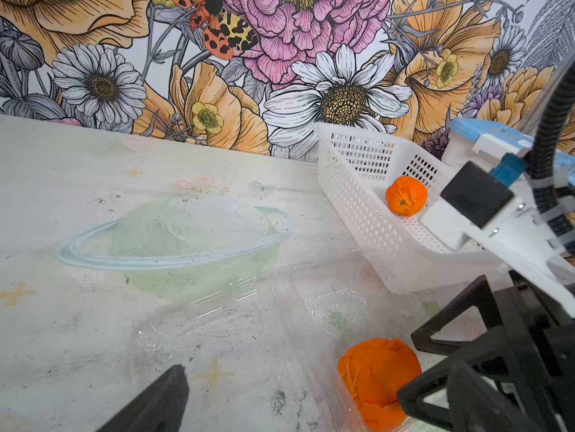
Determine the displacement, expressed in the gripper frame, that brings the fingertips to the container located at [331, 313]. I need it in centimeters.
Go 1.2 cm right, 12.7 cm down and 16.7 cm forward.
